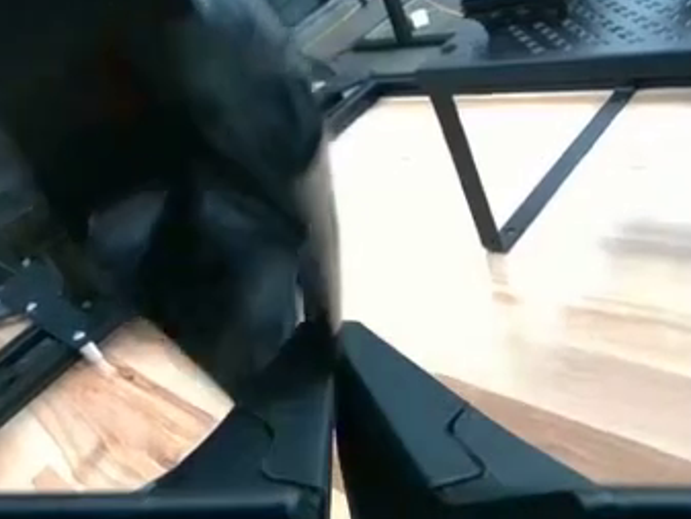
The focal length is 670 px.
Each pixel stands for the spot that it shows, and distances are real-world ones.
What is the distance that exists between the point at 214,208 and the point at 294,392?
0.040m

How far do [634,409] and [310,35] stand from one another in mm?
3954

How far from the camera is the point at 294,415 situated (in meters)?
0.072

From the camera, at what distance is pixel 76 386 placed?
0.504 meters

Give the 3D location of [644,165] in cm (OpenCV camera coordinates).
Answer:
(20.2, -6.5, 47.3)

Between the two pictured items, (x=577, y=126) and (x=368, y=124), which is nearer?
(x=577, y=126)

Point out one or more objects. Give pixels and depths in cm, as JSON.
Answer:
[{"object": "dark plate", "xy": [201, 171], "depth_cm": 10.4}]

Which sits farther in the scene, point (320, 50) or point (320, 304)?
point (320, 50)

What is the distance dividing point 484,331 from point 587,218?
0.372ft

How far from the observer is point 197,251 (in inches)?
4.34

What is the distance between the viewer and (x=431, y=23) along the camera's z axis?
341.2 centimetres

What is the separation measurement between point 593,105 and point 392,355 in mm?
529

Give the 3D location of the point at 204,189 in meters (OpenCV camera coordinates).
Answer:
(-0.023, -0.011, 0.106)

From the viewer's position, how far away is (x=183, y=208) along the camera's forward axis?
108 mm

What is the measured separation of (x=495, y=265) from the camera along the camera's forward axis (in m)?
0.443

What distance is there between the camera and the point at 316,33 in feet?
13.070

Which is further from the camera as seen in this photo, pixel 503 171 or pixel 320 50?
pixel 320 50

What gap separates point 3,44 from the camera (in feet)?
0.283
